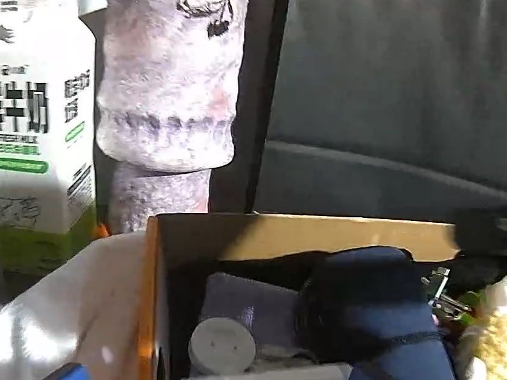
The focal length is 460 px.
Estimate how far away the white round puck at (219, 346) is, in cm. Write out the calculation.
Actual span ≈ 3.9 cm
Edges: (188, 346), (255, 346)
Span in pixels = 255 - 188 = 67 px
Distance = focal length × actual span / span in pixels = 460 × 3.9 / 67 = 26.8 cm
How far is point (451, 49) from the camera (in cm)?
31.3
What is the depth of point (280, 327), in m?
0.28
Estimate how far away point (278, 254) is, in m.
0.31
